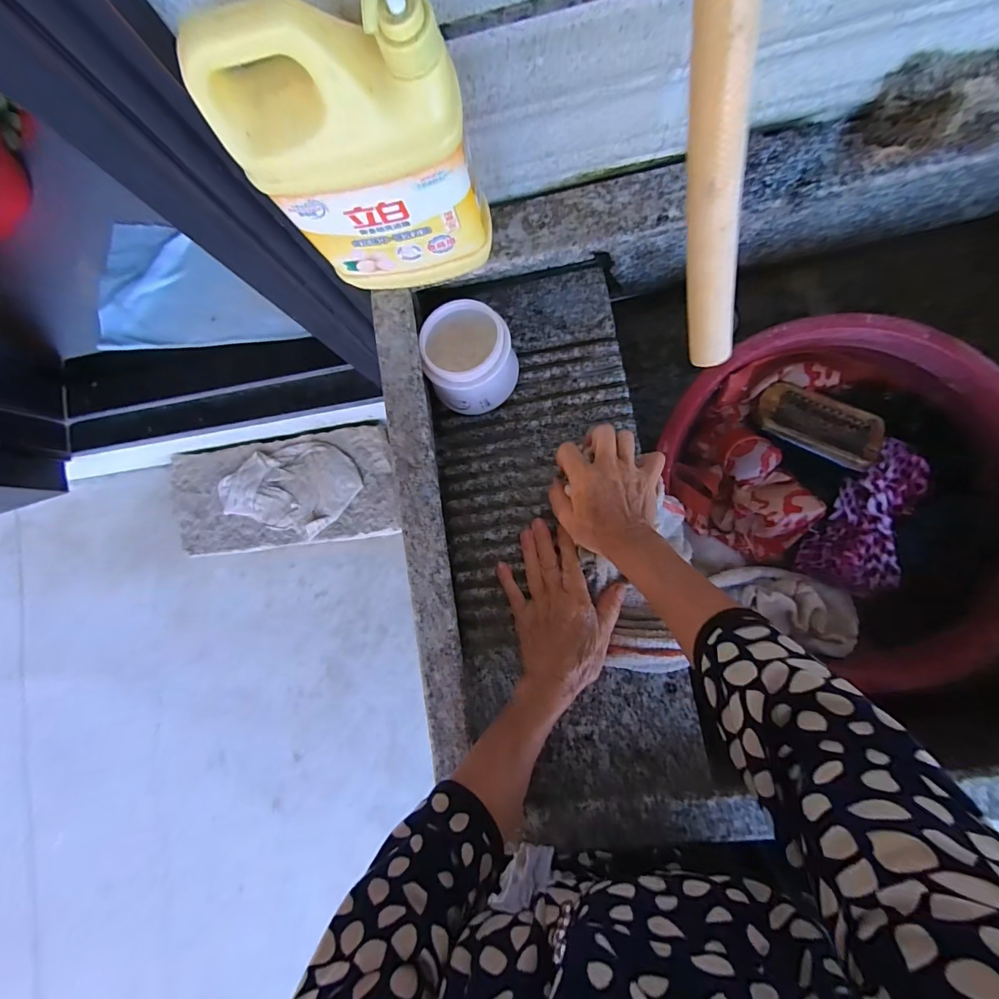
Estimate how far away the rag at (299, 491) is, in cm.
113.7
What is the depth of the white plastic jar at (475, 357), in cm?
48.3
